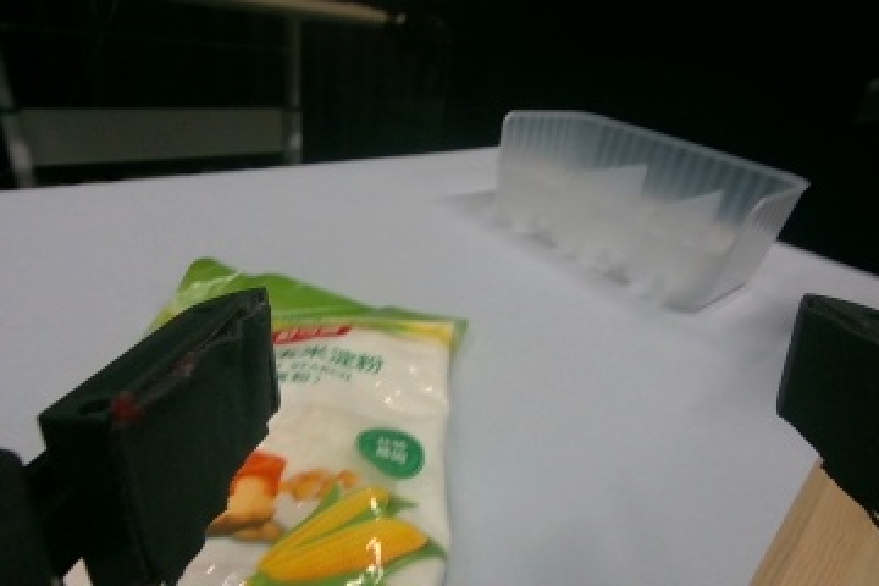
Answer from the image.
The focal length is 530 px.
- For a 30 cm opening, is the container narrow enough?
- yes
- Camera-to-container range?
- around 39 cm
